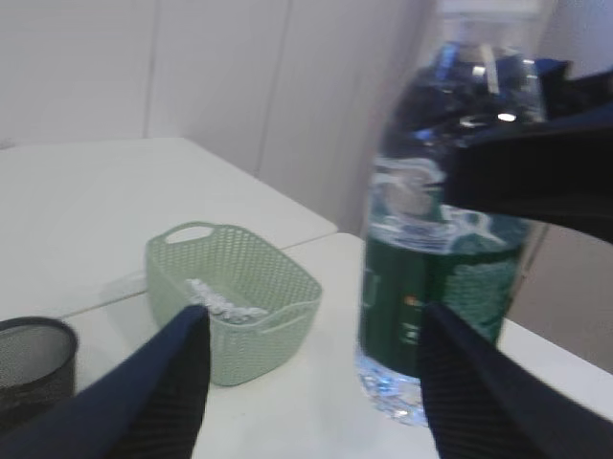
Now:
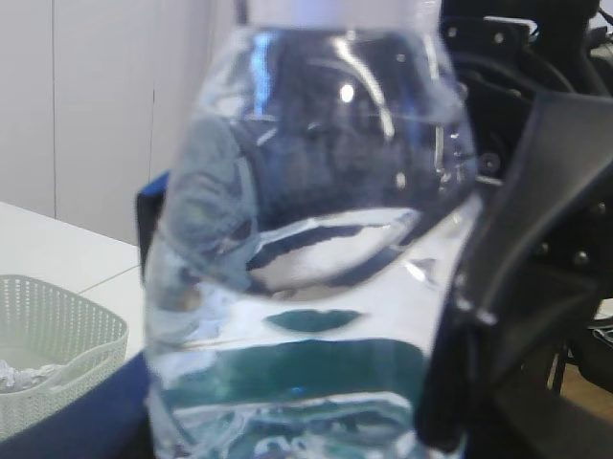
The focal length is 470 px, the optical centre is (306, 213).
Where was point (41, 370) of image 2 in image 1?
[250, 311]
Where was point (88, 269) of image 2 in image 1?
[283, 231]
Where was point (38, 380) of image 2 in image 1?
[248, 318]
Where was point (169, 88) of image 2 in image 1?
[369, 71]
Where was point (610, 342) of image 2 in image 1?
out of view
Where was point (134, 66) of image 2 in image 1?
[342, 48]
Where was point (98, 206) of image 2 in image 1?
[289, 174]
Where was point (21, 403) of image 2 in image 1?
[239, 334]
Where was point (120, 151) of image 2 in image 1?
[315, 127]
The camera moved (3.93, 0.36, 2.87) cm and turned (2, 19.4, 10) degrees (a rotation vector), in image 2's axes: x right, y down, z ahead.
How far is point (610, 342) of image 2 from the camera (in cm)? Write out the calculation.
Same point in image 1: out of view, so can't triangulate
Estimated depth ≈ 141.2 cm
